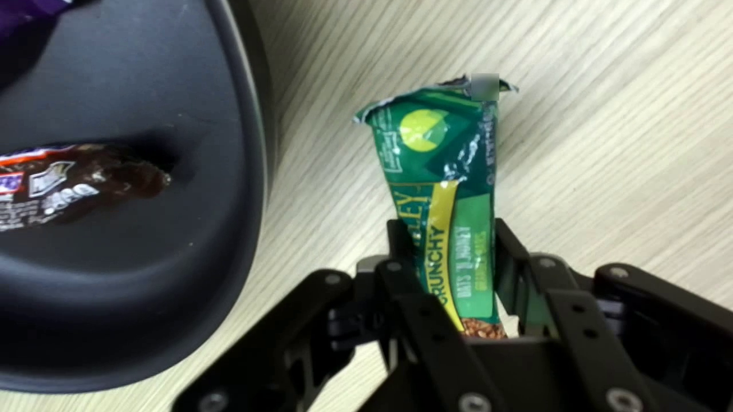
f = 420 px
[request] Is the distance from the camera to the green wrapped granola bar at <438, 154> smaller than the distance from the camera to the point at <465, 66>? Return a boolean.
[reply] true
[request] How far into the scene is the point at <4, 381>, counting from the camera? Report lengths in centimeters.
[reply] It's about 19.5 centimeters away.
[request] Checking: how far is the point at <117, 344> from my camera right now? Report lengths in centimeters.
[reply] Roughly 21.6 centimeters from the viewpoint.
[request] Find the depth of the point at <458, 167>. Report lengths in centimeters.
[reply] Somewhere near 13.9 centimeters.
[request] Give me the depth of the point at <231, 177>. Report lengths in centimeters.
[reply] Somewhere near 21.2 centimeters.
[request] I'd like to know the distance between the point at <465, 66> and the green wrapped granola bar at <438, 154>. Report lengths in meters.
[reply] Estimated: 0.065 meters.
